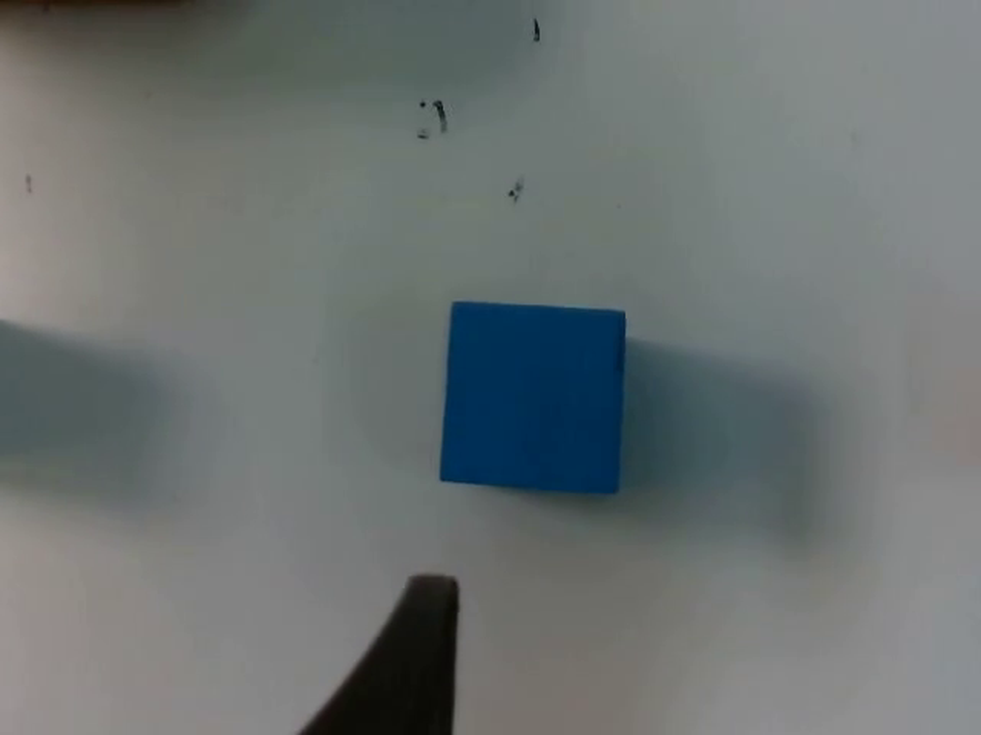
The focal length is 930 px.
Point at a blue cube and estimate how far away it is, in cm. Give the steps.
Location: (534, 398)
Edges: (529, 489), (540, 305)
Apparent size = √((540 - 529)² + (489 - 305)²) = 184 px
Real size ≈ 5.1 cm
Depth = focal length · real size / apparent size = 930 · 5.1 / 184 = 25.8 cm
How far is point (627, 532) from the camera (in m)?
0.299
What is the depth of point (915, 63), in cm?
30.4
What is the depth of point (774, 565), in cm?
29.3
